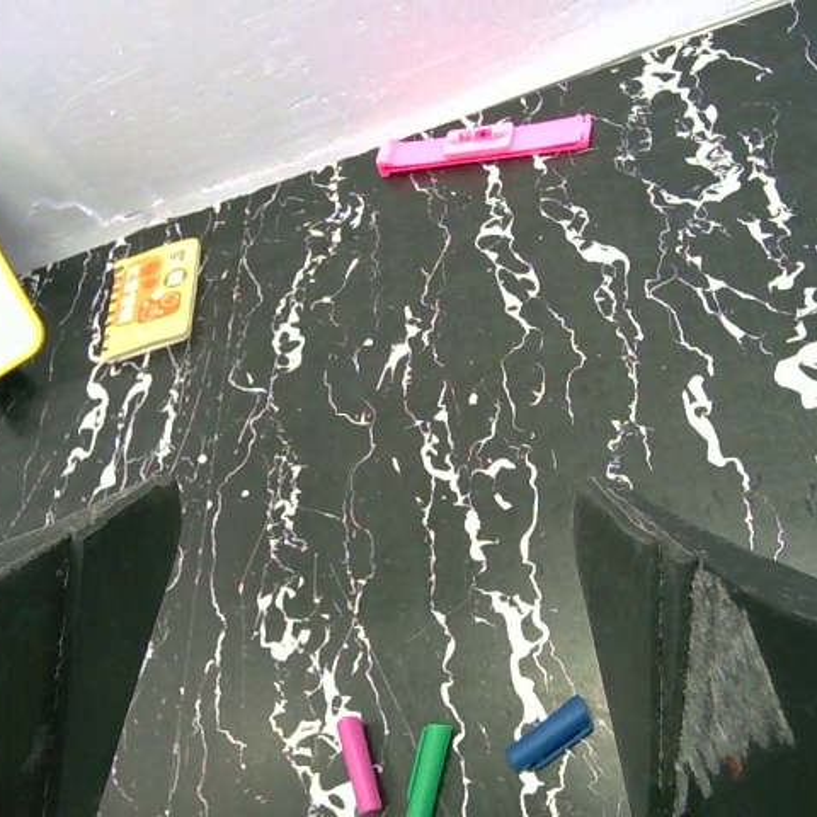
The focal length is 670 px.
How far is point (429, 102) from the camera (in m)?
0.528
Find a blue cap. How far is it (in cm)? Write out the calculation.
Pixel: (540, 748)
Edge pixels: (512, 767), (585, 712)
Size in the image = sqrt((585 - 512)**2 + (767 - 712)**2) = 91 px
Real size ~ 4.0 cm
Distance from the camera = focal length * real size / size in the image = 670 * 4.0 / 91 = 29.5 cm
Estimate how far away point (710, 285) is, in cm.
37.4
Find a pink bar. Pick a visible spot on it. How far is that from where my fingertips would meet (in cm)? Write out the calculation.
Where the fingertips would meet: at (374, 490), depth ~ 14.9 cm
Pink bar: at (487, 143), depth ~ 47.9 cm
Forward = object depth - fingertip depth = 47.9 - 14.9 = 33.0 cm
Right of the fingertips ~ 6.3 cm
Down from the fingertips ~ -21.1 cm
Straight-line distance = sqrt(forward**2 + right**2 + down**2) = sqrt(33.0**2 + 6.3**2 + (-21.1)**2) = 39.7 cm
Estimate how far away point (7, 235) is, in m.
0.627
